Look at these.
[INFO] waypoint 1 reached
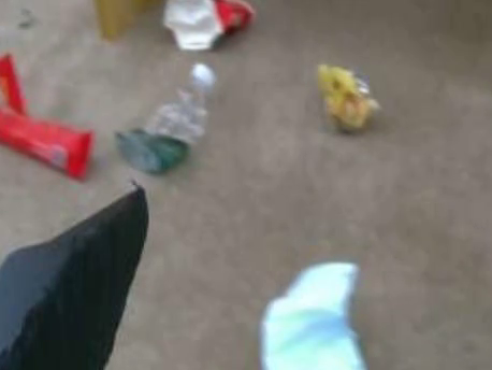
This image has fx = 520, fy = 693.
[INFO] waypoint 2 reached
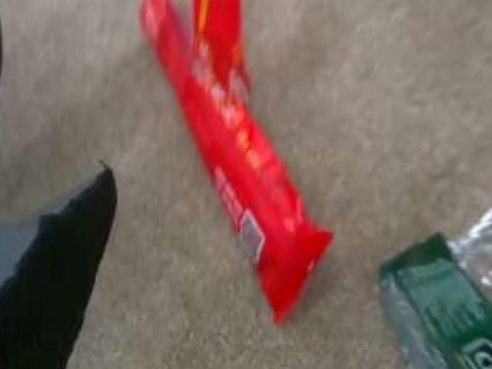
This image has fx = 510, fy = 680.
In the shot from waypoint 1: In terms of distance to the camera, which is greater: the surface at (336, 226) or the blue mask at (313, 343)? The surface at (336, 226).
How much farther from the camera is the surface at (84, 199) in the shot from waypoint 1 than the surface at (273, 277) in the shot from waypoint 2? 403 millimetres.
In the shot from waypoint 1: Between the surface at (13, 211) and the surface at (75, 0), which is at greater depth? The surface at (75, 0).
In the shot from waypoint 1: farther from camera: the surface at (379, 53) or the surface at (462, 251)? The surface at (379, 53).
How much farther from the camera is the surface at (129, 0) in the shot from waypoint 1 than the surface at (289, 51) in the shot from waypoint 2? 604 millimetres.
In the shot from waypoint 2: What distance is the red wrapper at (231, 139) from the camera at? ~313 millimetres.
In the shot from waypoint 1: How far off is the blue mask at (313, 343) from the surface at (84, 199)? ~355 millimetres.
